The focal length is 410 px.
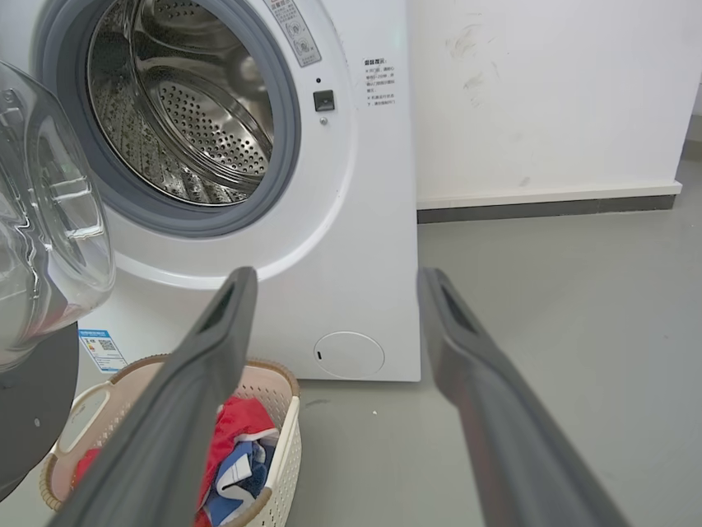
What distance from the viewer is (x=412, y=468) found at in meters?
0.590

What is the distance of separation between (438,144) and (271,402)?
0.767 m

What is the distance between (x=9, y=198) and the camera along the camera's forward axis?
1.040 ft

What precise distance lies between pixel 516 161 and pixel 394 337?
67.1 centimetres

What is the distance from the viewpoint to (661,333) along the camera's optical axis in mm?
744

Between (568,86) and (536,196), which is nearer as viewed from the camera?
(568,86)

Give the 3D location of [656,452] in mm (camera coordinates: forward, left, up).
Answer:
(569, -420, -260)

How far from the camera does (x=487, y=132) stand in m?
1.023

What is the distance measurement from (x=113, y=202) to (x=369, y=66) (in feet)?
1.323

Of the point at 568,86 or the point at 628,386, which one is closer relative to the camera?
the point at 628,386

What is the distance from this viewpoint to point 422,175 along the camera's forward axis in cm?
110.7

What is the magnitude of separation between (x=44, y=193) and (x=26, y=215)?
32 millimetres

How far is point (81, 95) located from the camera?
527 mm

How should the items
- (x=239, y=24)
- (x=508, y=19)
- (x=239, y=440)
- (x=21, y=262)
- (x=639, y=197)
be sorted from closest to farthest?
(x=21, y=262), (x=239, y=24), (x=239, y=440), (x=508, y=19), (x=639, y=197)

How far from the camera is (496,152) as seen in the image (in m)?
1.049

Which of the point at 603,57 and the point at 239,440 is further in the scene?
the point at 603,57

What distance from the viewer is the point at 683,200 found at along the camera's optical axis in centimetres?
111.1

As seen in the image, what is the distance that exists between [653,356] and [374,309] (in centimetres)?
49.9

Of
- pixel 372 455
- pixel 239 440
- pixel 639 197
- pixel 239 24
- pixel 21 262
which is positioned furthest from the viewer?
pixel 639 197

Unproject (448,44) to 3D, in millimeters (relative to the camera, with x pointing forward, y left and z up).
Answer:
(924, -222, 498)

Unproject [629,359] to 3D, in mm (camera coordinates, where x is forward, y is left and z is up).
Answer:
(706, -472, -163)

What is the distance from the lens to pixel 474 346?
0.281 ft

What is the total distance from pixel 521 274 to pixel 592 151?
380 mm
